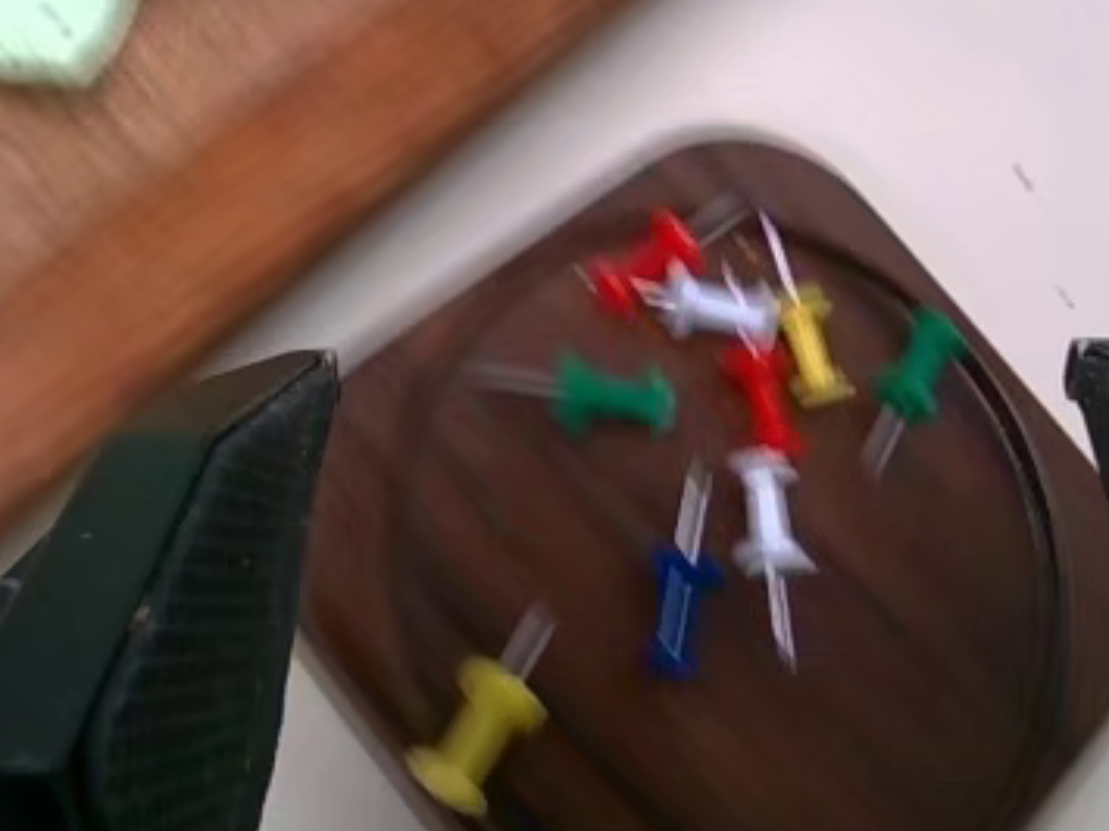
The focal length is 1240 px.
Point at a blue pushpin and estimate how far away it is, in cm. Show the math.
Location: (685, 579)
Opposite edges: (681, 677), (695, 462)
Span in the image = √((695 - 681)² + (677 - 462)²) = 215 px
Real span ≈ 2.5 cm
Depth = focal length × real span / span in the image = 1240 × 2.5 / 215 = 14.4 cm
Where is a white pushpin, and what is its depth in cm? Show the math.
Location: (770, 554)
Opposite edges: (751, 452), (794, 663)
Span in the image = √((794 - 751)² + (663 - 452)²) = 215 px
Real span ≈ 2.5 cm
Depth = focal length × real span / span in the image = 1240 × 2.5 / 215 = 14.4 cm
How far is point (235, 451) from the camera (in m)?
0.077
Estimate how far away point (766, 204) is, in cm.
16.3
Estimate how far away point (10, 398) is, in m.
0.124
